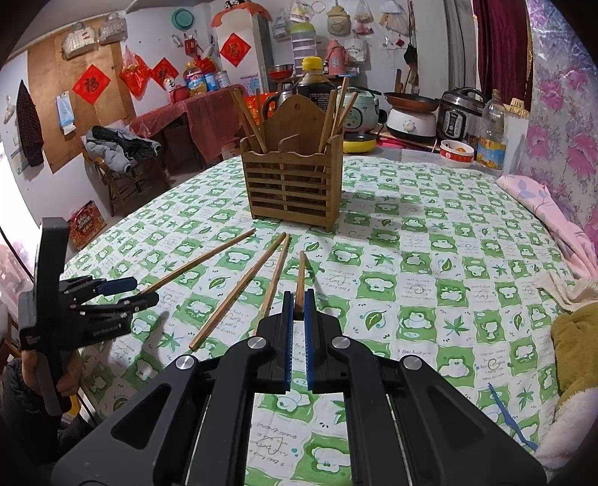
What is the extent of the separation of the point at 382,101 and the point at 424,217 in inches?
90.61

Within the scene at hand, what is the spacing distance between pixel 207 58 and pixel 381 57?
2.10 meters

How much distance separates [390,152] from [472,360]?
0.71 meters

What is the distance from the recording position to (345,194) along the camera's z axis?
1.467ft

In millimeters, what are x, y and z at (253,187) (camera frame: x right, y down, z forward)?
(-74, -84, 362)

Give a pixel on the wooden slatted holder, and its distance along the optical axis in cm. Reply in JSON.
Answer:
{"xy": [295, 187], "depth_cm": 33.6}

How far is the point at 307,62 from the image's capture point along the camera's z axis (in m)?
0.30

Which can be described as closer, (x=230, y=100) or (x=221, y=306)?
(x=221, y=306)

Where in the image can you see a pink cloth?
[542,209]

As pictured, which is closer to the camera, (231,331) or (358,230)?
(231,331)

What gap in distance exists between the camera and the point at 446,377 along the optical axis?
0.15 m

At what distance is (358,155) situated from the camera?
699 millimetres

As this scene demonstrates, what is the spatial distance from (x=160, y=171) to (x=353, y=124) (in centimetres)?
198.6

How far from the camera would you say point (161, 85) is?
73.42 inches

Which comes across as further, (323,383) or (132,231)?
(132,231)

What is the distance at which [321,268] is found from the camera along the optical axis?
11.16 inches

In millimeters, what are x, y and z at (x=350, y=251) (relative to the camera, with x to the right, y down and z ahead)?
(69, 16, 305)

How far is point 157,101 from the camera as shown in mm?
1912

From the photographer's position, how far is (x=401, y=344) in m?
0.19
